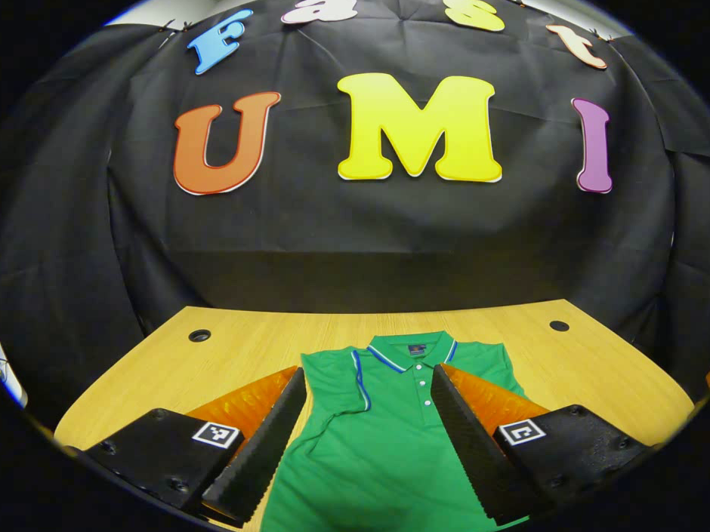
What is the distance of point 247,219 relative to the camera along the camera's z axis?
0.491 m

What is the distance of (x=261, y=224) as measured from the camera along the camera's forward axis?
492mm

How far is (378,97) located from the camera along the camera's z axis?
0.393 metres

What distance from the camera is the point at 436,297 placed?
511mm

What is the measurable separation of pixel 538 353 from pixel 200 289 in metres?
0.791

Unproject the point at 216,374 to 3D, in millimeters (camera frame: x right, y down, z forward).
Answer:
(-254, 217, 343)

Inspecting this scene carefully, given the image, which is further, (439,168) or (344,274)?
(344,274)

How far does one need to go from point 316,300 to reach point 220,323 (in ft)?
0.830

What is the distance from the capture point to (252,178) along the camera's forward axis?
47.1 cm

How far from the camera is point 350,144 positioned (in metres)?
0.437

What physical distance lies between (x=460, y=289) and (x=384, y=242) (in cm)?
20.9

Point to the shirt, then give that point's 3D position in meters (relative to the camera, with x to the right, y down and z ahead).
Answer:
(384, 441), at (0.030, 0.249, 0.226)

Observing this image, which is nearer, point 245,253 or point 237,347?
point 237,347

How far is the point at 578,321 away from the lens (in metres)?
0.391

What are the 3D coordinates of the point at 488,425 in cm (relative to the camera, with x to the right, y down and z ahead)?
(5.6, 7.9, 7.1)

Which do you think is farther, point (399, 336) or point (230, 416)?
point (399, 336)

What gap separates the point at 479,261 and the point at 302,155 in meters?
0.454

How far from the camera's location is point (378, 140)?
42.5cm
